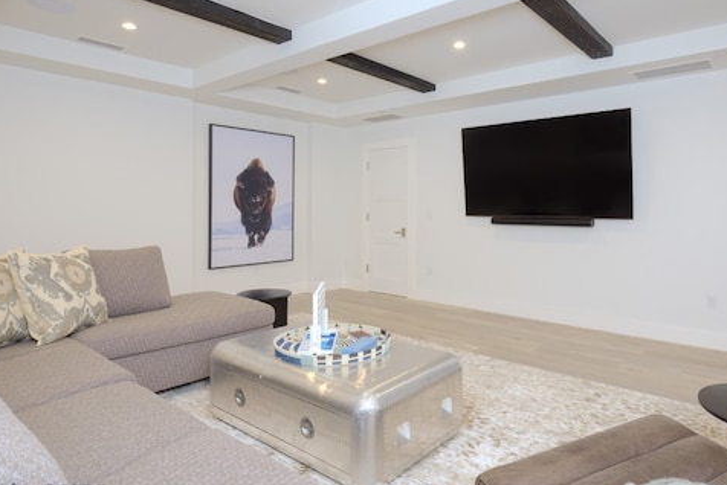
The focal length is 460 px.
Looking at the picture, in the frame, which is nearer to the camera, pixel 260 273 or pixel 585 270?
pixel 585 270

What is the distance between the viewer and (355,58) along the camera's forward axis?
13.4 ft

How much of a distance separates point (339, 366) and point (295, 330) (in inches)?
24.8

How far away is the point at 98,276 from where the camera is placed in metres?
3.29

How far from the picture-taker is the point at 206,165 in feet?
18.3

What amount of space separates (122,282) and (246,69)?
2051 millimetres

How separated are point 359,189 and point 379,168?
1.66 ft

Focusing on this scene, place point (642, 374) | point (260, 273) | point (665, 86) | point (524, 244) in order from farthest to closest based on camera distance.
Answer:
point (260, 273)
point (524, 244)
point (665, 86)
point (642, 374)

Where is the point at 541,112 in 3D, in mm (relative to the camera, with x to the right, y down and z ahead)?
(1952, -1433, 4793)

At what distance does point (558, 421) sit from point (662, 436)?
42.4 inches

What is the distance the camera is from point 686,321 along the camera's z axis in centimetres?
400

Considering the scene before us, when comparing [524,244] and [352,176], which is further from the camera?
[352,176]

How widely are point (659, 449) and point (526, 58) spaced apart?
357 centimetres

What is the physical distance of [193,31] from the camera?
12.2ft

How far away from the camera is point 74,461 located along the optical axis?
1.52m

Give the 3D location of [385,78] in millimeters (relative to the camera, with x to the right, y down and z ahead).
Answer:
(232, -1660, 4536)

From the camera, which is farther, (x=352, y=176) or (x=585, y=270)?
(x=352, y=176)

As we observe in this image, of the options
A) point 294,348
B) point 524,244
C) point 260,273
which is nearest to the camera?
point 294,348

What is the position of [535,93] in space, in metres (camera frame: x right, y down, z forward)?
(1.82, -1.58, 4.62)

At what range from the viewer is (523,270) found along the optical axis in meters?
5.12

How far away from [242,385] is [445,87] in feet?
12.5

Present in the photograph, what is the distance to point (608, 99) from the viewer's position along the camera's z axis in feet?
14.2

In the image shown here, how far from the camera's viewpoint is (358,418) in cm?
197
